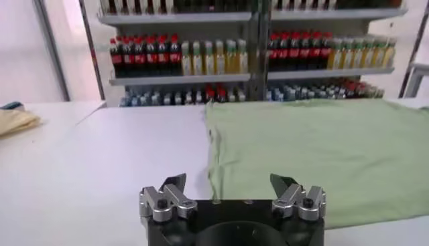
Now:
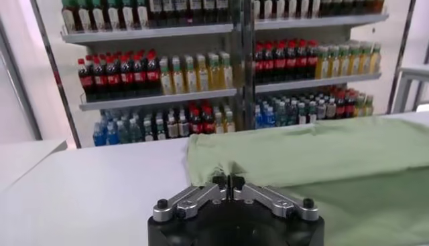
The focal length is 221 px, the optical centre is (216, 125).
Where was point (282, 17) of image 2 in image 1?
[299, 8]
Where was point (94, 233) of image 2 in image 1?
[137, 153]
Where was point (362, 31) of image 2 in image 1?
[380, 25]
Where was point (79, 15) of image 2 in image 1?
out of view
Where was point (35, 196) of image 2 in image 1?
[92, 132]
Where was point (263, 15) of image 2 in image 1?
[281, 5]
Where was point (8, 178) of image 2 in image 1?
[71, 122]
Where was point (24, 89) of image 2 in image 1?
[59, 64]
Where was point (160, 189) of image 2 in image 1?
[181, 134]
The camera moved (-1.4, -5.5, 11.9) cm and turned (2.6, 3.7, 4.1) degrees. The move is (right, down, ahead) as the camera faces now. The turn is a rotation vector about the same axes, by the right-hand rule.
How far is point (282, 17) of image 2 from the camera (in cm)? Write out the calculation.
Same point in image 1: (299, 8)
Lens distortion: small
With the camera's turn undone = (299, 8) rotated by (-2.6, -3.7, -4.1) degrees = (274, 18)
Parallax in x = 274 − 282 = -8 px, too small to triangulate
Depth ≈ 127.3 cm
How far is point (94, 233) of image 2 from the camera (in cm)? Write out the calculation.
Same point in image 1: (137, 153)
Lens distortion: small
With the camera's turn undone = (137, 153) rotated by (-2.6, -3.7, -4.1) degrees = (123, 170)
Parallax in y = 170 − 233 = -63 px
Pixels from centre = 170 − 125 = 45 px
Depth = (focal length × move down − pixels from centre × move ahead) ÷ parallax = (221 × (-5.5) − 45 × 11.9) ÷ (-63) = (-1215.5 − 535.5) ÷ (-63) = -1751 ÷ (-63) = 27.8 cm
